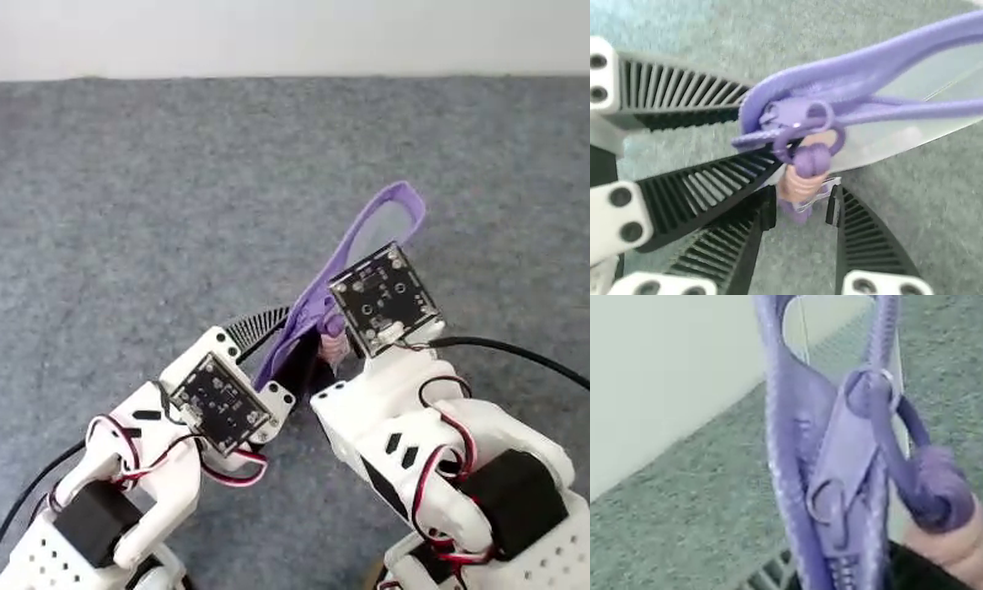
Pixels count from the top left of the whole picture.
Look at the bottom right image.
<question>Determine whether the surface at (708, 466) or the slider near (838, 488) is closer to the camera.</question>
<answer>The slider near (838, 488) is the nearer one.</answer>
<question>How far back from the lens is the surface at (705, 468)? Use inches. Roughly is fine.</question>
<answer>It's 20in away.</answer>
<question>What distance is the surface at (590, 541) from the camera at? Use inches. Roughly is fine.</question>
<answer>Roughly 19in.</answer>
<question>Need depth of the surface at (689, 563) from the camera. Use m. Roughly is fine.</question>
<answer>Roughly 0.43m.</answer>
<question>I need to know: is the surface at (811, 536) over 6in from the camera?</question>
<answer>no</answer>
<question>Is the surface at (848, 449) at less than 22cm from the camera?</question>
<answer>yes</answer>
